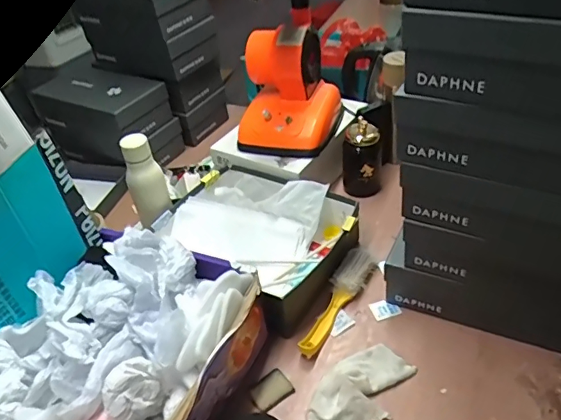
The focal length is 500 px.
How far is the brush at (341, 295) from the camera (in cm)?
81.8
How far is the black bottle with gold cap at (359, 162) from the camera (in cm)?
100.7
